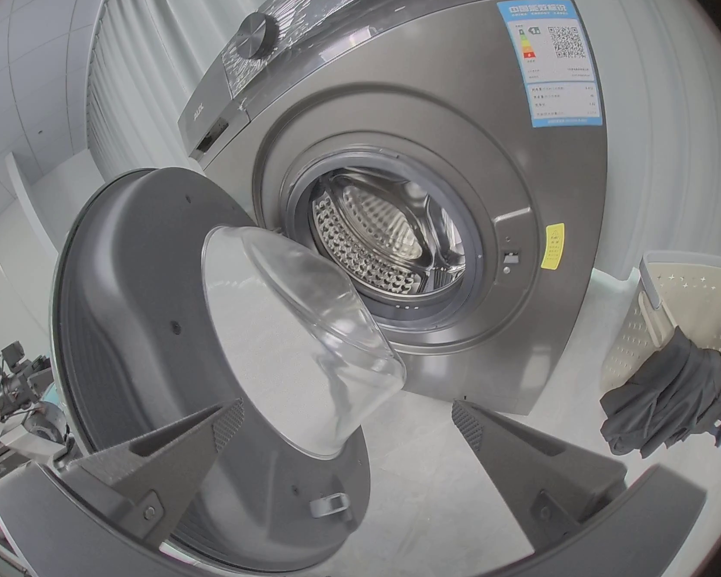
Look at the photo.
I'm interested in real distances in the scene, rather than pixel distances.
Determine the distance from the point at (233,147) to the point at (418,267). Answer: About 553 millimetres apart.
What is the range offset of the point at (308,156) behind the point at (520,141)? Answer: Looks like 112 millimetres.
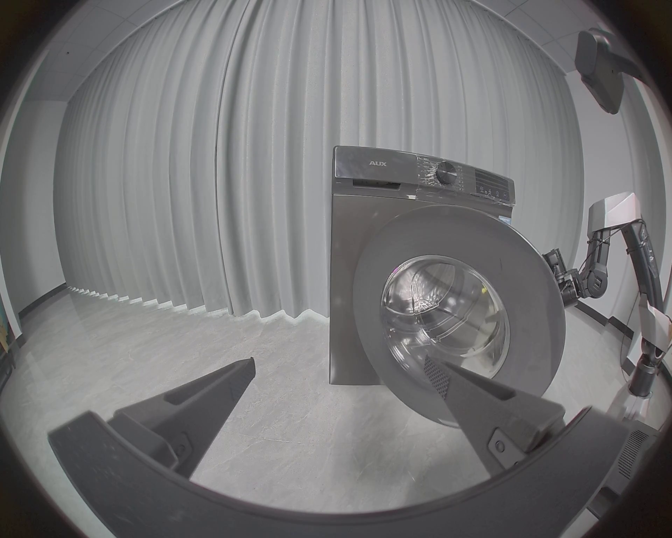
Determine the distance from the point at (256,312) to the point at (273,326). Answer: About 208 millimetres apart.
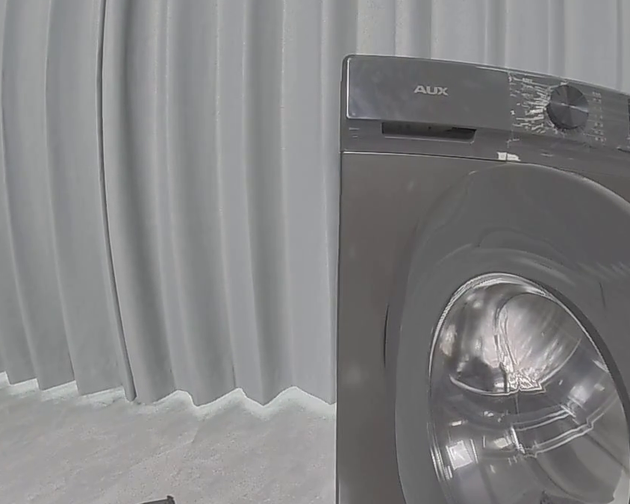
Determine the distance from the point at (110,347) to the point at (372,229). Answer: About 1013 millimetres apart.
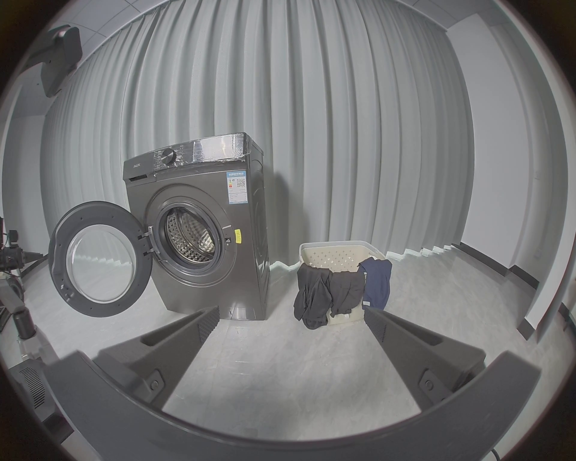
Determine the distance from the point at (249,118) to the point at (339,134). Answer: About 616 millimetres apart.
